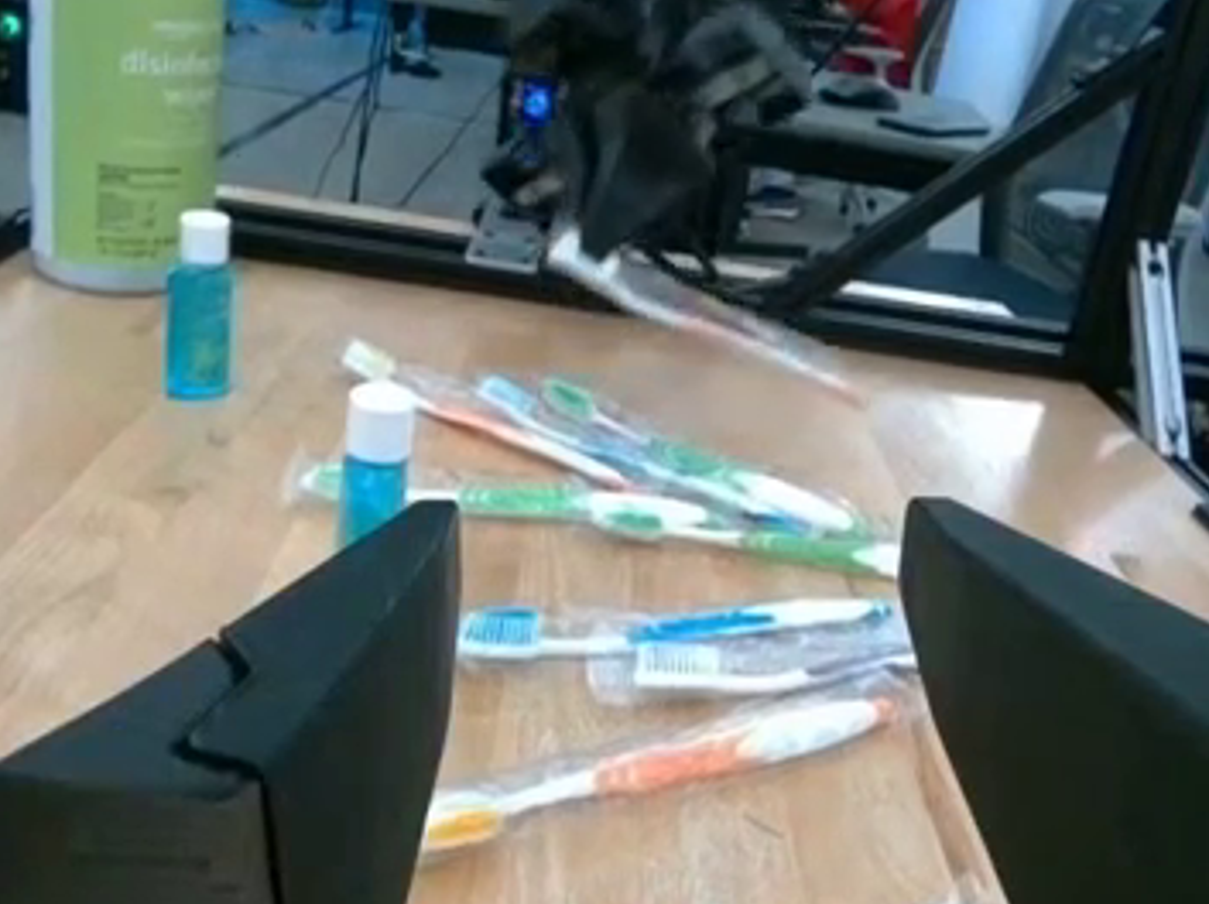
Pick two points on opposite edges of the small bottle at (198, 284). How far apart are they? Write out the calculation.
True size ≈ 9.4 cm
Opposite edges: (198, 210), (198, 398)
Size in pixels = 398 − 210 = 188 px
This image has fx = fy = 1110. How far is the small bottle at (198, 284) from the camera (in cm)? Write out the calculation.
Distance = focal length × true size / size in pixels = 1110 × 9.4 / 188 = 55.5 cm
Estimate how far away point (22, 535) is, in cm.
41.8
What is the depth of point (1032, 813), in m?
0.082
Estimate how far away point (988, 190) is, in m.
0.719
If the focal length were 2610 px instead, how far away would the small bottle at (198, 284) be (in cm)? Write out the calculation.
Distance = focal length × true size / size in pixels = 2610 × 9.4 / 188 = 130.5 cm
